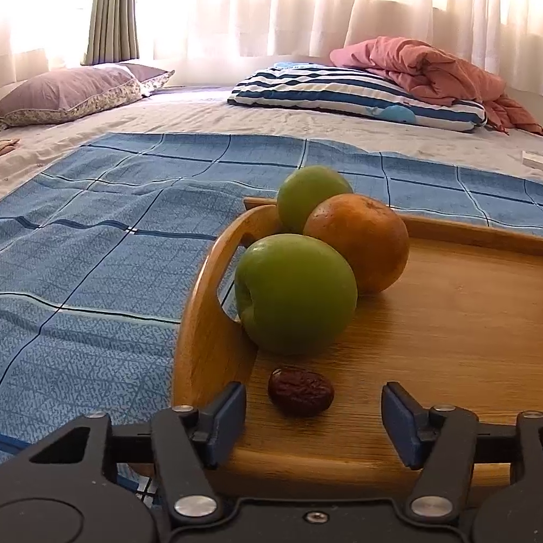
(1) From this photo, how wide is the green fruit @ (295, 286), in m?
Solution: 0.058 m
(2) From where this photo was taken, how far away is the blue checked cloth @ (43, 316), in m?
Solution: 0.213 m
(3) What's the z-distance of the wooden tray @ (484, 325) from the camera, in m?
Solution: 0.240 m
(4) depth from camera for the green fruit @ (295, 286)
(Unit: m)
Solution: 0.177 m
